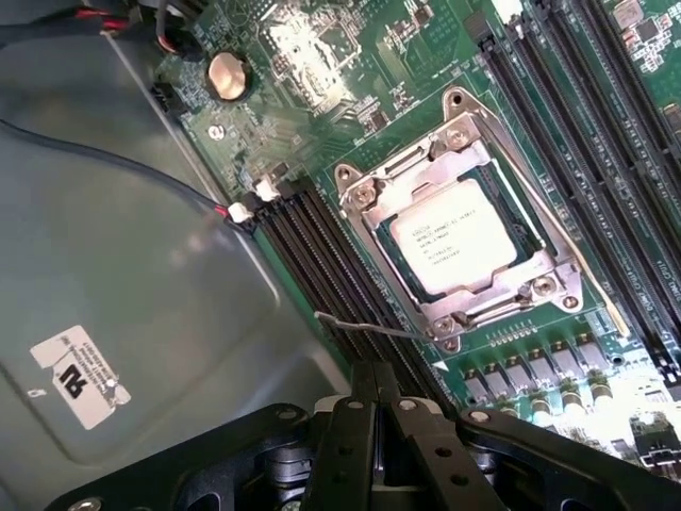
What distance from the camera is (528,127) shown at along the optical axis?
155mm

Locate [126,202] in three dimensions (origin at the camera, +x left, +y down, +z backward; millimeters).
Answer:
(89, -24, -173)

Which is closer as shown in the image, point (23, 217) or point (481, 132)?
point (23, 217)

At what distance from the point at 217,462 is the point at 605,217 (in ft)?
0.50

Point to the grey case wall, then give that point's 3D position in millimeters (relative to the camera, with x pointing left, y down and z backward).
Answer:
(128, 266), at (82, 2, -161)

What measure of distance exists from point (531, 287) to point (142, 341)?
15.3cm

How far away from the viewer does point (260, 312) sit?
0.680 feet

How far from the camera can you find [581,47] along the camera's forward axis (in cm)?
14.0

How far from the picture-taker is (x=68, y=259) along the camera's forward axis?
0.14 meters

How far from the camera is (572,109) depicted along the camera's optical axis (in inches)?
5.81

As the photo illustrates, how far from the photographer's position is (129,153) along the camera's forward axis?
18.5 centimetres

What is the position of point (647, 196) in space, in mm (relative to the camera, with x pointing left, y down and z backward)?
(-110, -23, -148)

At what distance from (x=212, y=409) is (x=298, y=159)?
0.12 m

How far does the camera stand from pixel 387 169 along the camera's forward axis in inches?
6.97

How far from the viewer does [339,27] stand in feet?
0.56

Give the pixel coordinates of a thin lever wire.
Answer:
[367,327]

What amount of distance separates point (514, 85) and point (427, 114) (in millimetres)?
34

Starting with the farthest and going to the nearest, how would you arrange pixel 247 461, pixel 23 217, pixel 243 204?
1. pixel 243 204
2. pixel 23 217
3. pixel 247 461

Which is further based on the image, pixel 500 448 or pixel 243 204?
pixel 243 204

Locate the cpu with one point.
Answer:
[452,235]
